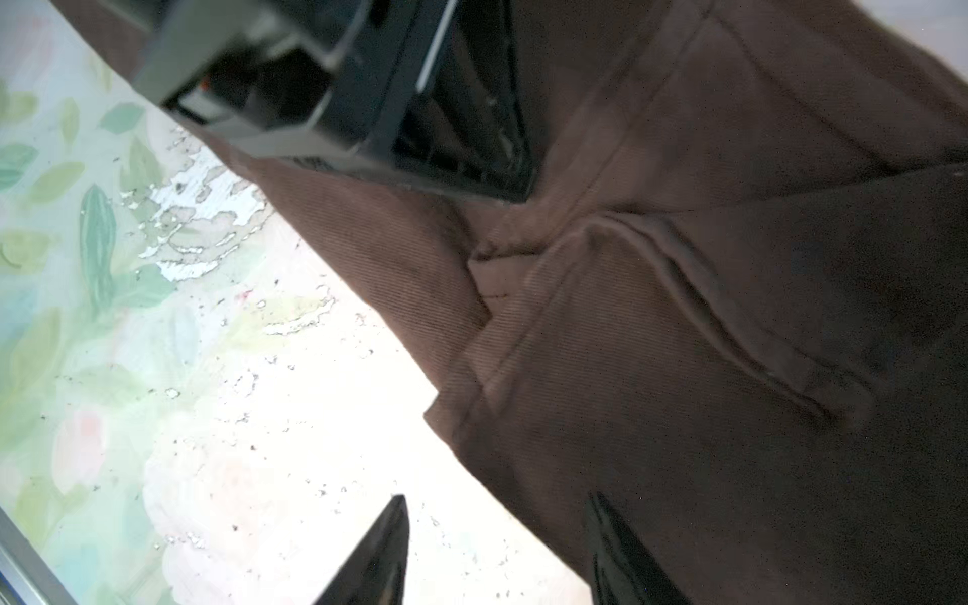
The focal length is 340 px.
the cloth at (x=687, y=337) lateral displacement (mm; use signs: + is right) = +77
